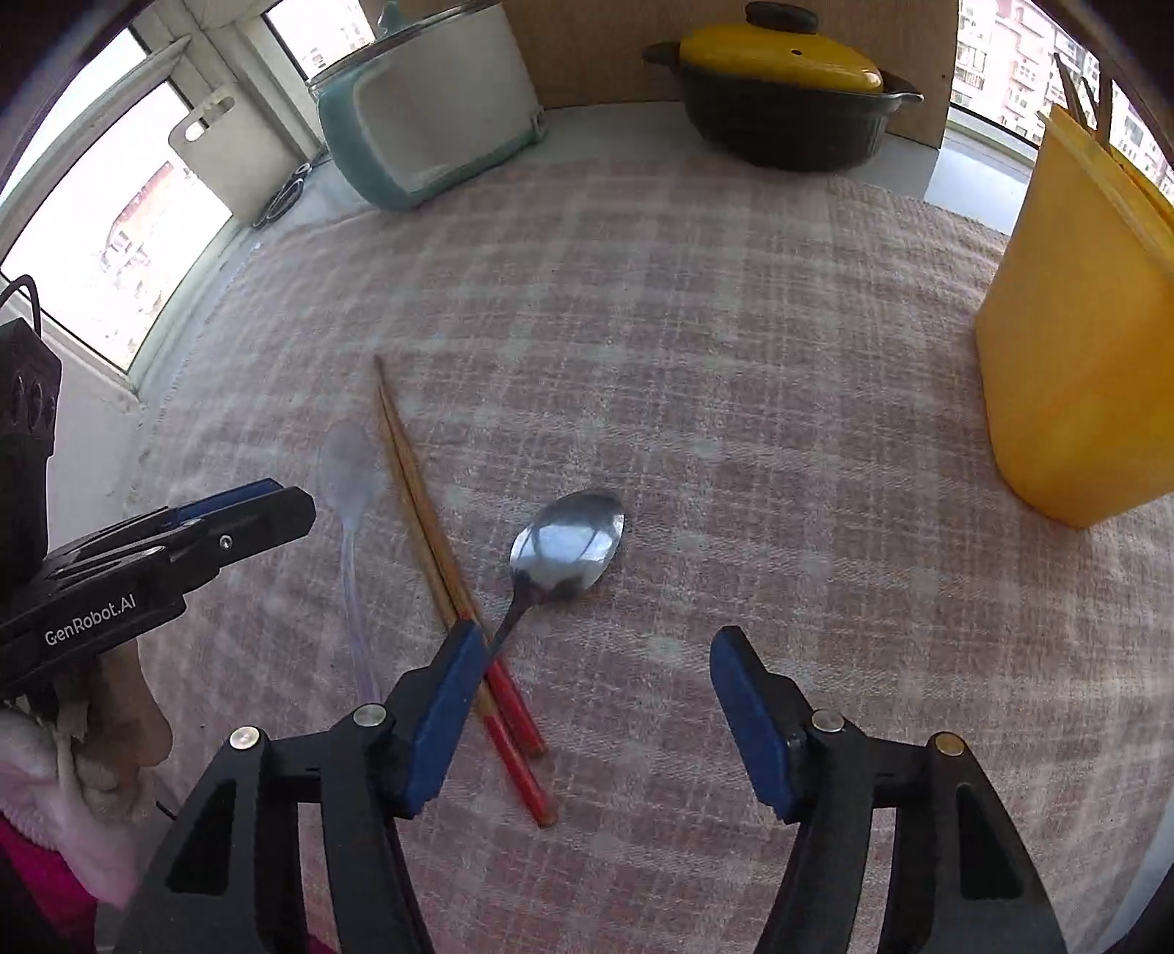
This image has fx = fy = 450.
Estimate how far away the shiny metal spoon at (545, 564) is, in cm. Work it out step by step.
Real size ≈ 3.2 cm
Opposite edges: (521, 531), (569, 598)
Size in pixels = sqrt((569 - 521)^2 + (598 - 531)^2) = 82 px
Distance from the camera = focal length * real size / size in pixels = 450 * 3.2 / 82 = 17.6 cm
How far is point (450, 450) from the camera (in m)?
0.20
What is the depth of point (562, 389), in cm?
19.4
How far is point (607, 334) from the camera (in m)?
0.20
